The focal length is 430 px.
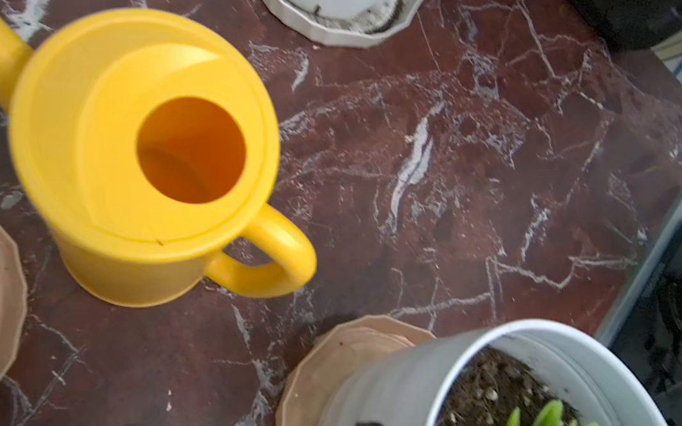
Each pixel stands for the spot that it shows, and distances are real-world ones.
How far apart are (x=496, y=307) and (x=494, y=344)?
4.86 inches

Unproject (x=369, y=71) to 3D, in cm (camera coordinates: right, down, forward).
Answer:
(2.1, -10.8, 36.1)

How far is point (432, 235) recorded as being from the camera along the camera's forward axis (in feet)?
1.11

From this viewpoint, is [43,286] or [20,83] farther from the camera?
[43,286]

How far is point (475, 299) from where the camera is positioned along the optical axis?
0.34 meters

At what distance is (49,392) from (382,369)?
16.8cm

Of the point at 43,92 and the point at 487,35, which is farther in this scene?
the point at 487,35

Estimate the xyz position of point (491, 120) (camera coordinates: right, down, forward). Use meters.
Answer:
(0.124, -0.075, 0.406)

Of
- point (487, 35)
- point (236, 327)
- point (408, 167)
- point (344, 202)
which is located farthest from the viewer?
point (487, 35)

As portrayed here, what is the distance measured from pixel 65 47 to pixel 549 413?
0.24 meters

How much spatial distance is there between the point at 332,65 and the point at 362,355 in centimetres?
20.4

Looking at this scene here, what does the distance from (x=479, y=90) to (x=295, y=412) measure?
301 millimetres

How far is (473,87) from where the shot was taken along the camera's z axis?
409 mm

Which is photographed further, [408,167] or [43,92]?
[408,167]

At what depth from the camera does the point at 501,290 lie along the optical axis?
1.158ft

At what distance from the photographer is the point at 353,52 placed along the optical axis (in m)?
0.36

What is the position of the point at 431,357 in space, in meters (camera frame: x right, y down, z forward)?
(0.034, 0.054, 0.189)

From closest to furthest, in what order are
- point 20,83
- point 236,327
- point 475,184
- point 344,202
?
point 20,83, point 236,327, point 344,202, point 475,184

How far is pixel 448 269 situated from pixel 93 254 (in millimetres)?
260

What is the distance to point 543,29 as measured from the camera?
481 mm

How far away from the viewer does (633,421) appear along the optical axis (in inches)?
8.38

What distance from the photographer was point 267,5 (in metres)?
0.33

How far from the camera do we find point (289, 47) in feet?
1.09
